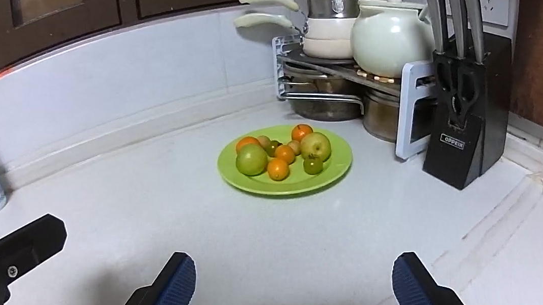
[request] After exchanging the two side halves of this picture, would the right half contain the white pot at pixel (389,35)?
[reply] no
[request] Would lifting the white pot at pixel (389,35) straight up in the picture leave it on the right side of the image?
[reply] yes
